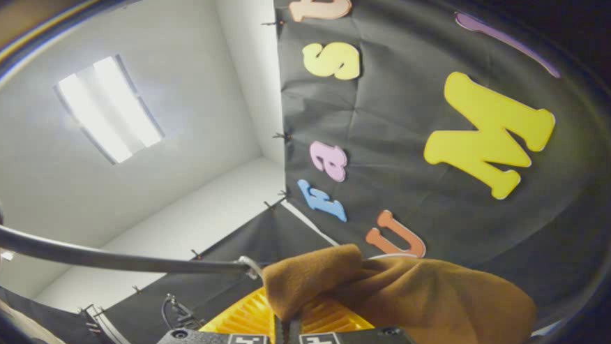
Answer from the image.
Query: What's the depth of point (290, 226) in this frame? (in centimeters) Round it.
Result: about 115 cm
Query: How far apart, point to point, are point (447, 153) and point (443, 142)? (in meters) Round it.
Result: about 0.03 m
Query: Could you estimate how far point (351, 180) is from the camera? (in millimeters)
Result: about 796 mm
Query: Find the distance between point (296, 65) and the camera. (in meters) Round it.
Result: about 0.70 m
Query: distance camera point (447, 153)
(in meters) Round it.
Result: about 0.47 m
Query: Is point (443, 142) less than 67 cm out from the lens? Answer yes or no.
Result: yes
